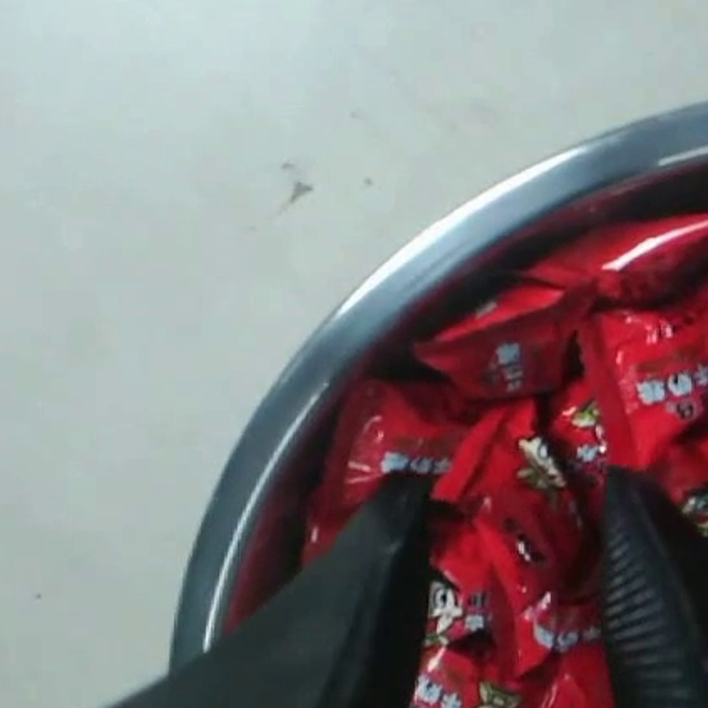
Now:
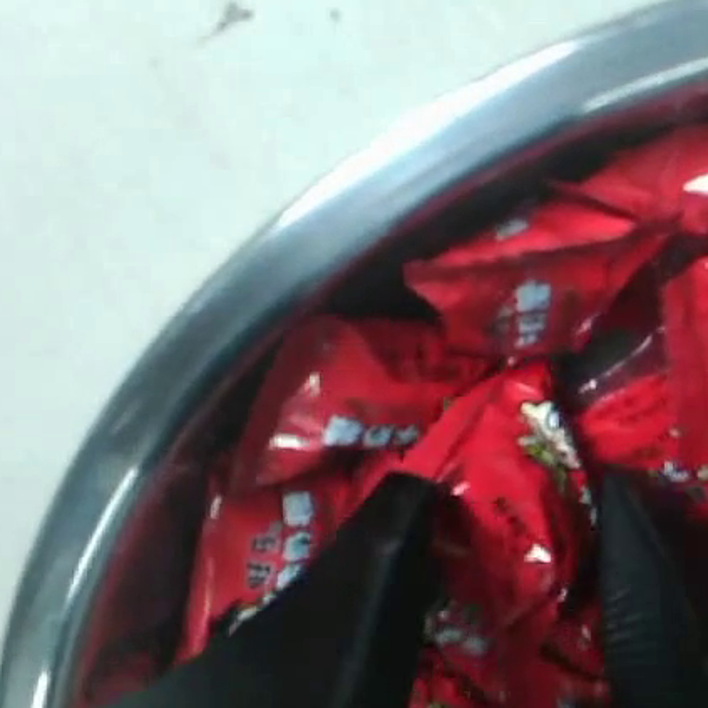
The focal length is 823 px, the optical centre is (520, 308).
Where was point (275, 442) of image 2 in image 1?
[348, 477]
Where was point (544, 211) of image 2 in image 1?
[508, 293]
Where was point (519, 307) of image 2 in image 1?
[501, 362]
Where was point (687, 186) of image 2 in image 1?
[603, 266]
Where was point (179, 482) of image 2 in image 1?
[285, 509]
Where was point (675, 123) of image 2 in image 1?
[589, 224]
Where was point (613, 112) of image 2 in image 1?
[536, 225]
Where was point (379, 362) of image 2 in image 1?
[412, 412]
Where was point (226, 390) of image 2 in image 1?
[310, 438]
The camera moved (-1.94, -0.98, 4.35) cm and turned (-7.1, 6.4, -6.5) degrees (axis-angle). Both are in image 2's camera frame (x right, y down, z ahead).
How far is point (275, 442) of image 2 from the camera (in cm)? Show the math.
Same point in image 1: (348, 477)
Lens distortion: small
With the camera's turn undone = (348, 477) rotated by (7.1, -6.4, 6.5) degrees = (240, 351)
Parallax in y = 351 − 442 = -91 px
Pixels from centre = 351 − 308 = 43 px
Depth = (focal length × move down − pixels from centre × move ahead) / parallax = (823 × (-0.98) − 43 × 4.35) / (-91) = (-806.54 − 187.05) / (-91) = -993.59 / (-91) = 10.9 cm
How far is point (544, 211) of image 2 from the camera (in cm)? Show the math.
Same point in image 1: (508, 293)
Lens distortion: small
With the camera's turn undone = (508, 293) rotated by (7.1, -6.4, 6.5) degrees = (423, 183)
Parallax in x = 423 − 544 = -121 px
Pixels from centre = 423 − 520 = -97 px
Depth = (focal length × move right − pixels from centre × move ahead) / parallax = (823 × (-1.94) − (-97) × 4.35) / (-121) = (-1596.62 − (-421.95)) / (-121) = -1174.67 / (-121) = 9.7 cm
